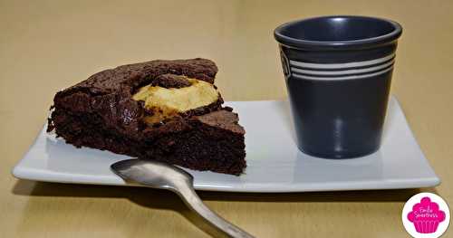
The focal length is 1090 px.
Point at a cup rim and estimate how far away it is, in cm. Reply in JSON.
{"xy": [337, 42], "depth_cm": 54.5}
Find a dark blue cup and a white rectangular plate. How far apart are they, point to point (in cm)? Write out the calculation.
Dark blue cup: pixel (339, 81), depth: about 55.8 cm
White rectangular plate: pixel (263, 159), depth: about 57.6 cm
Difference across the image: about 5.6 cm
Depth difference = 57.6 - 55.8 = 1.8 cm
Straight-line distance = sqrt(difference across the image^2 + depth difference^2) = sqrt(5.6^2 + 1.8^2) = 5.9 cm
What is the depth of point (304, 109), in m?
0.580
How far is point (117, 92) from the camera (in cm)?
58.6
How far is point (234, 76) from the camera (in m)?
0.751
